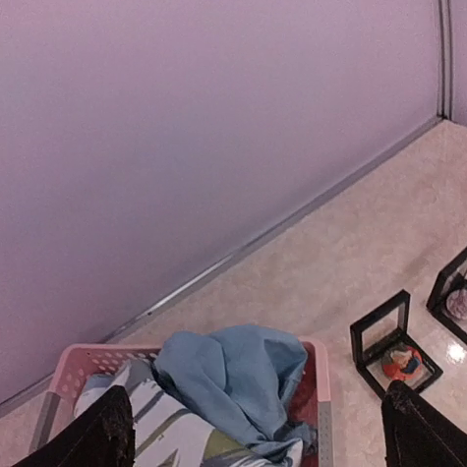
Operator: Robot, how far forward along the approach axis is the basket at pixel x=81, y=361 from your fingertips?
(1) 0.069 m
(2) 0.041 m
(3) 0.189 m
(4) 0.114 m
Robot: (3) 0.189 m
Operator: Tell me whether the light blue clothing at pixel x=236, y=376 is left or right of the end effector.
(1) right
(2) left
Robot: (2) left
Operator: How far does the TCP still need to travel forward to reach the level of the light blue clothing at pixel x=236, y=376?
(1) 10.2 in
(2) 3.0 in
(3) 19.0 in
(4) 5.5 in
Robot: (4) 5.5 in
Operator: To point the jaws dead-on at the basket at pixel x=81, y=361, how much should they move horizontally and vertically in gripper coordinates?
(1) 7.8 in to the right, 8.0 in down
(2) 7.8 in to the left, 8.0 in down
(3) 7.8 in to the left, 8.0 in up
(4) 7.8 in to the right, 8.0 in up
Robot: (2) 7.8 in to the left, 8.0 in down
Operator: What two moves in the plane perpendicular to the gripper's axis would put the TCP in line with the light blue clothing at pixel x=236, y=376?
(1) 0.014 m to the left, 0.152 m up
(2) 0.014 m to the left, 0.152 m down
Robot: (2) 0.014 m to the left, 0.152 m down
